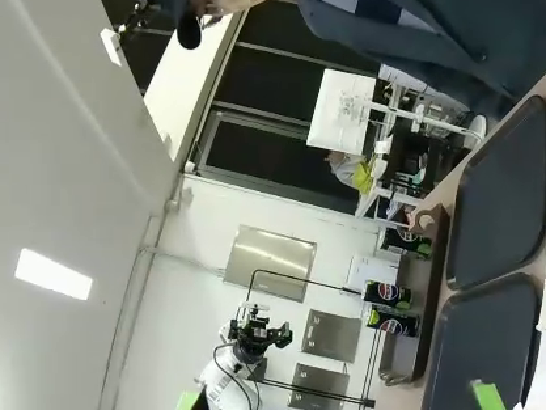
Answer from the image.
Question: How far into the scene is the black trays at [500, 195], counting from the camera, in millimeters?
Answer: 677 mm

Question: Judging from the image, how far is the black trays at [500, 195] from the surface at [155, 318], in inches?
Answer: 141.9 in

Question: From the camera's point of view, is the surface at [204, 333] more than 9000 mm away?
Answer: no

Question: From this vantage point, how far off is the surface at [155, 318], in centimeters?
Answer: 387.1 cm

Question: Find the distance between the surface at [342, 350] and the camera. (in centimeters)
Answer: 381.4 cm

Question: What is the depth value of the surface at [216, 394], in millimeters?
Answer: 1091 mm

